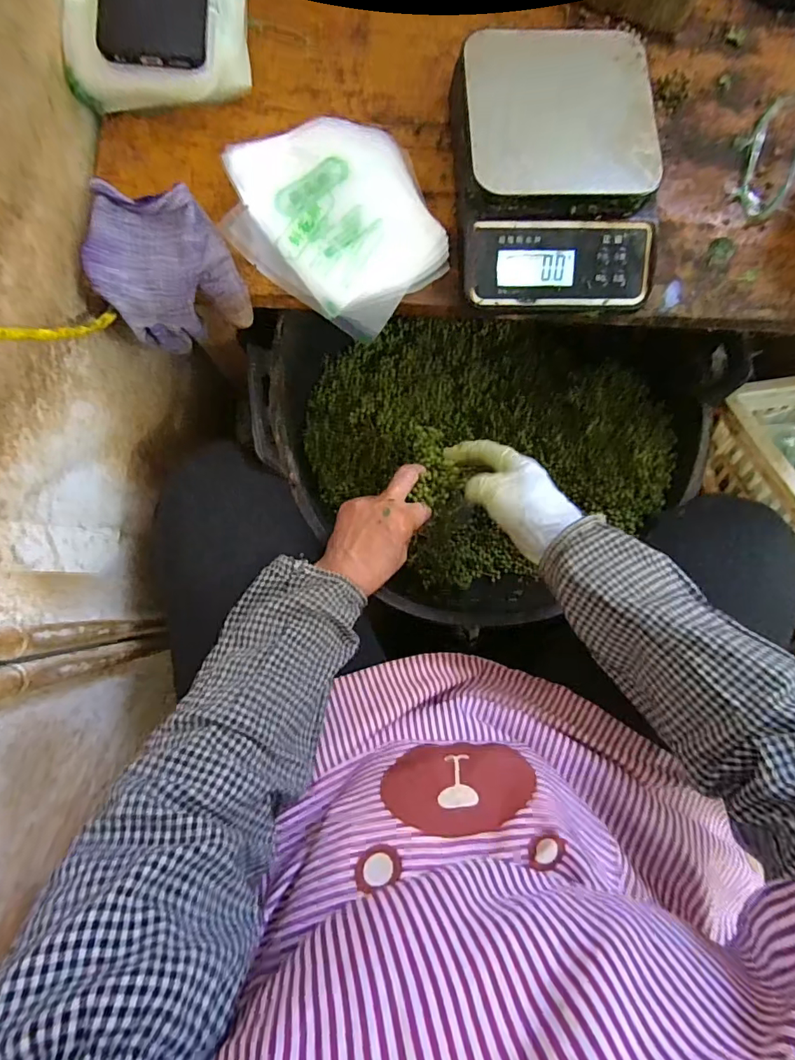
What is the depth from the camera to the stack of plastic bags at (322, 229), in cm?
39.9
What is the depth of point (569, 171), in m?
0.364
